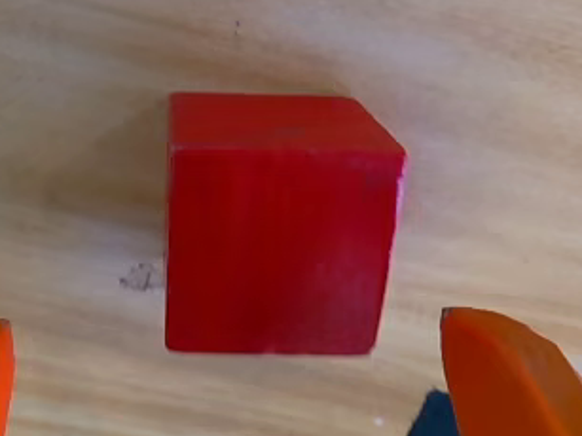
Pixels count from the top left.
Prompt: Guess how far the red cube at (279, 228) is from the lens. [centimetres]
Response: Close to 13.0 centimetres.

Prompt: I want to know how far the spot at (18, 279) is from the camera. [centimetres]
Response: Depth: 17.0 centimetres.

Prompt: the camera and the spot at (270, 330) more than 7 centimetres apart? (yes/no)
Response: Yes

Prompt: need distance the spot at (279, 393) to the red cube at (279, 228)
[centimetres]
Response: Roughly 7.6 centimetres in a straight line.

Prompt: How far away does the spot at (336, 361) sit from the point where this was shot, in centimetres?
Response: Around 19.1 centimetres.

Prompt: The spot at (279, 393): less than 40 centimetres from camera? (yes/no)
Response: Yes

